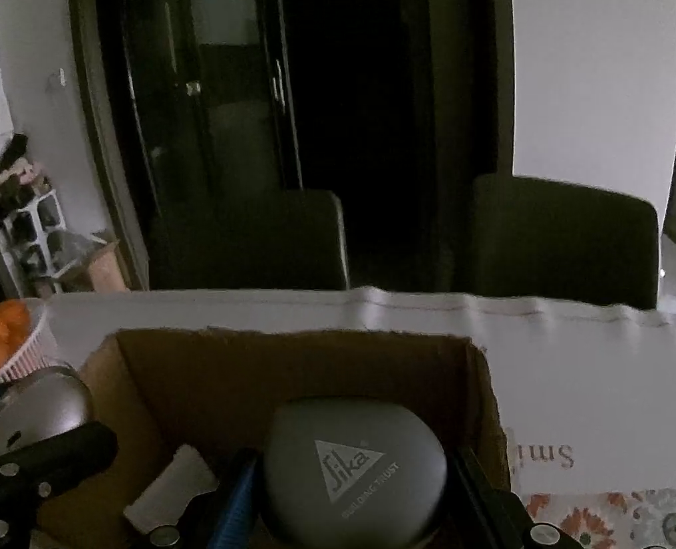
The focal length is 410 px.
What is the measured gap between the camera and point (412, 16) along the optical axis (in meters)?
1.19

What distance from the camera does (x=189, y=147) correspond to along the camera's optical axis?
58.81 inches

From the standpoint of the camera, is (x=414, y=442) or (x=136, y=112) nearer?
(x=414, y=442)

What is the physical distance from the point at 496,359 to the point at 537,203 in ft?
1.18

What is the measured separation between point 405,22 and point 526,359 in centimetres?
125.2

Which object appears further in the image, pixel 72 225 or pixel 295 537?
pixel 72 225

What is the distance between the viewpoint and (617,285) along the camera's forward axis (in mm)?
585

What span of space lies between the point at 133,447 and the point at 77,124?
5.471 ft

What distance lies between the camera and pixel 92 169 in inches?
58.11

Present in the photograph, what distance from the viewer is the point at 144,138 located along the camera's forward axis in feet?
4.91

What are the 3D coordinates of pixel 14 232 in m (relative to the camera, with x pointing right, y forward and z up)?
(-1.474, 1.456, 0.274)

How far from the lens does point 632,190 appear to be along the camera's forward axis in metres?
1.10

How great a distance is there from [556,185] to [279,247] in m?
0.48

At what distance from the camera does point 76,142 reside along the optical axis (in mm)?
1427

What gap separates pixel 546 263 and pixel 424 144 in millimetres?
880

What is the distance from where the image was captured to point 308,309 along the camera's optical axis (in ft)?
1.71

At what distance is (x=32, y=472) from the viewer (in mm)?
87

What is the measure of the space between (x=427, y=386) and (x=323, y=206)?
1.391ft

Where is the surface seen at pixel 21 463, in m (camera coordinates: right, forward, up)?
(-0.096, 0.086, -0.050)

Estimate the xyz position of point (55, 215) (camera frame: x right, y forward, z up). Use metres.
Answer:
(-1.282, 1.551, 0.330)

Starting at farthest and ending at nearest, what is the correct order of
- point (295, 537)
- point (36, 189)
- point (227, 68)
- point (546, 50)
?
point (36, 189) > point (227, 68) > point (546, 50) > point (295, 537)

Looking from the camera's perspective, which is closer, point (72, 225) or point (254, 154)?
point (254, 154)

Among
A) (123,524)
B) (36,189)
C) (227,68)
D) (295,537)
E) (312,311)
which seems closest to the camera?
(295,537)
